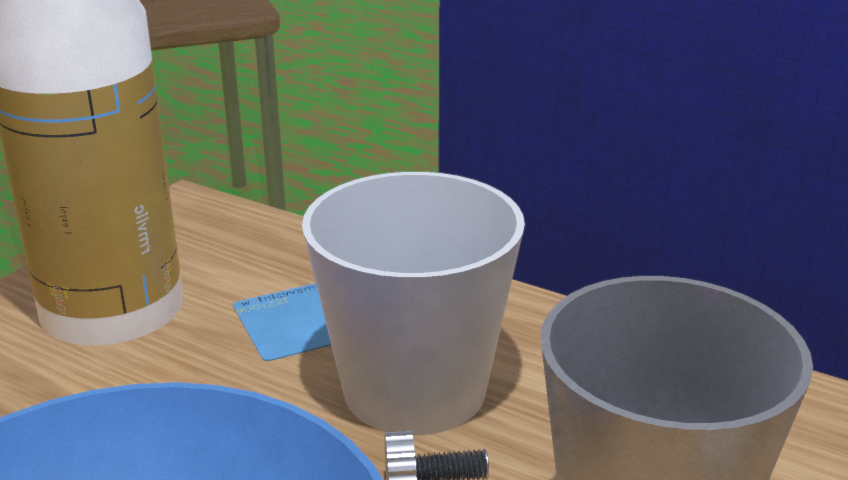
1. How far does pixel (x=575, y=251) lie from the point of view of this shot?
A. 92.7 cm
B. 413.1 cm
C. 195.7 cm
A.
2. How far does the bolt @ (x=430, y=465) lie from the point of view of this shot?
A. 26.0 cm
B. 40.4 cm
B.
3. How far does pixel (x=218, y=344) lie from the point of view of this shot?
A. 83.4 cm
B. 50.3 cm
B.
4. How far does pixel (x=367, y=12) lie from the point of view of this shot?
A. 208.1 cm
B. 314.1 cm
B.
5. How far does the cup @ (x=413, y=321) lie from the point of view of this shot?
A. 40.7 cm
B. 20.5 cm
A.
